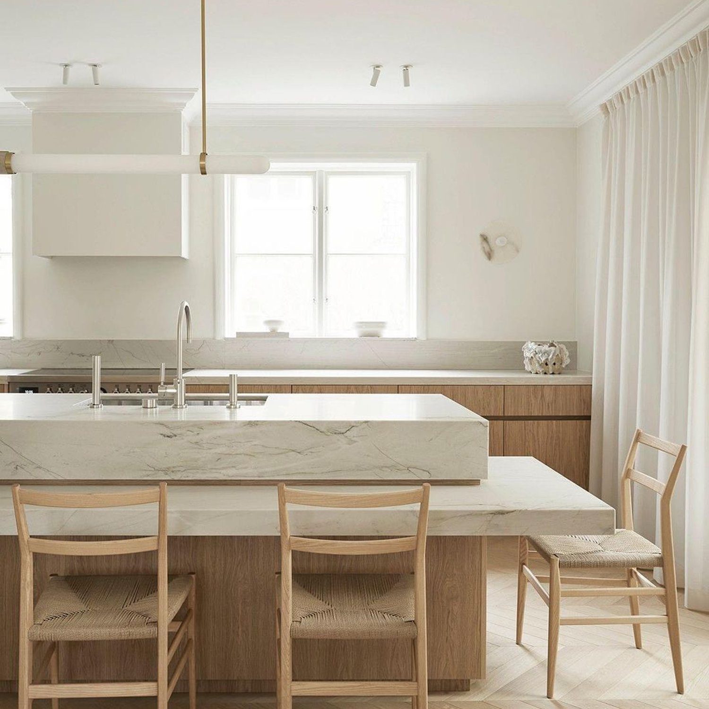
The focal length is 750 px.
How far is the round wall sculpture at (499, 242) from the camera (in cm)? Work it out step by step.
Edges: (498, 221), (498, 264)
Physical size ~ 28.7 cm
Apparent size = 264 - 221 = 43 px
Distance = focal length * physical size / apparent size = 750 * 28.7 / 43 = 500.6 cm
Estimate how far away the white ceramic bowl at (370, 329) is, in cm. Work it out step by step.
Edges: (354, 328), (385, 328)
Physical size ~ 21.1 cm
Apparent size = 385 - 354 = 31 px
Distance = focal length * physical size / apparent size = 750 * 21.1 / 31 = 510.5 cm
